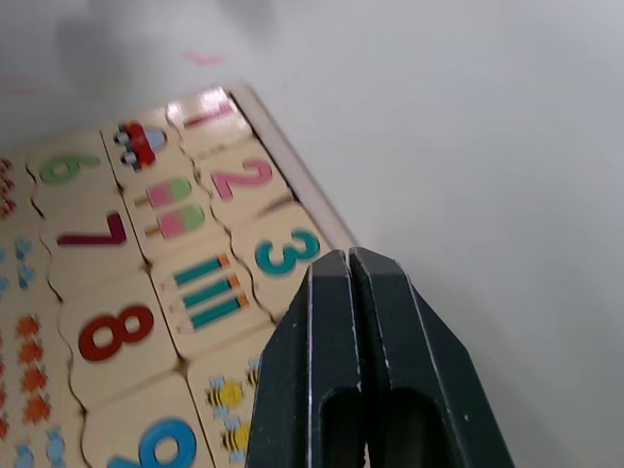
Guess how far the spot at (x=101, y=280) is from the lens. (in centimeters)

12.9 cm.

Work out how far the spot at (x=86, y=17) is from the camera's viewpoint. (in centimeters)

22.0 cm.

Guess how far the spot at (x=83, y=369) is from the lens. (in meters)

0.113 m.

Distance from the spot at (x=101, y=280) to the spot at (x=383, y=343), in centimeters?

10.1 cm.

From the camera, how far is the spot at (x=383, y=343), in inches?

2.5 in.

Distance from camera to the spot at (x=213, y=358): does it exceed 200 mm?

No.

